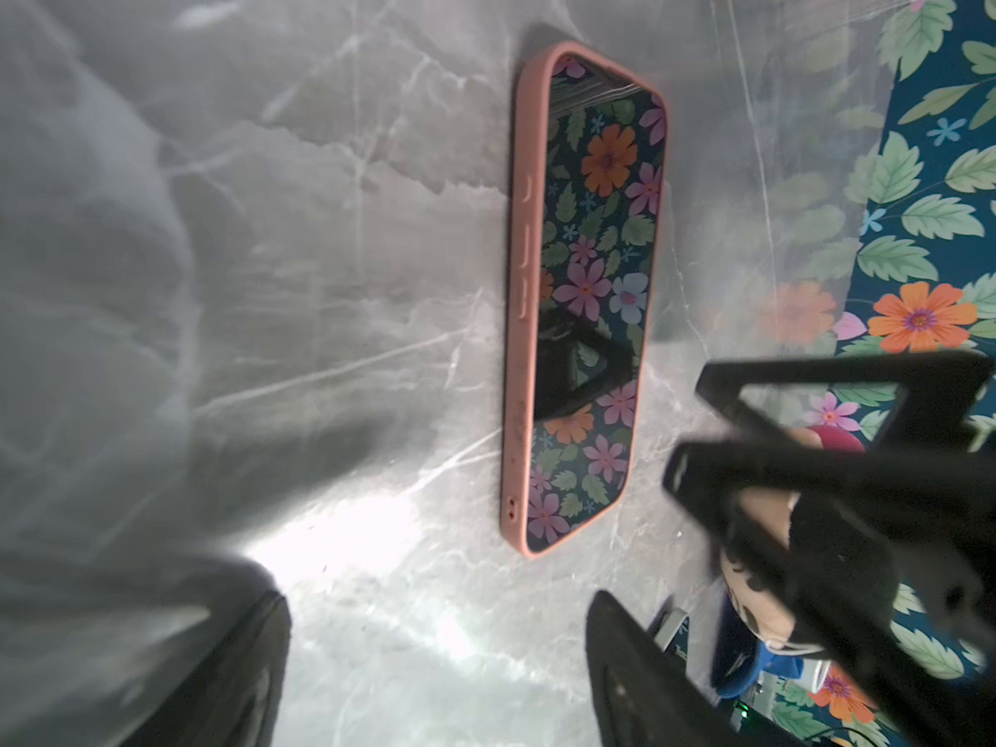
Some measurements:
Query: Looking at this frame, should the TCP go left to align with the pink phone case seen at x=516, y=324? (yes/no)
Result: No.
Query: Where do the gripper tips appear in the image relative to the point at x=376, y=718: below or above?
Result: Above.
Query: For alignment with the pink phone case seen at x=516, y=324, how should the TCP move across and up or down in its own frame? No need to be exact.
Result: 2 cm right / 4 cm up.
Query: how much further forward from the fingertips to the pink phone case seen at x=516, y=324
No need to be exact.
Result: Approximately 6 cm.
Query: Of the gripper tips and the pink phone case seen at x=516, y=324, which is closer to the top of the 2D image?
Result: The pink phone case seen at x=516, y=324.
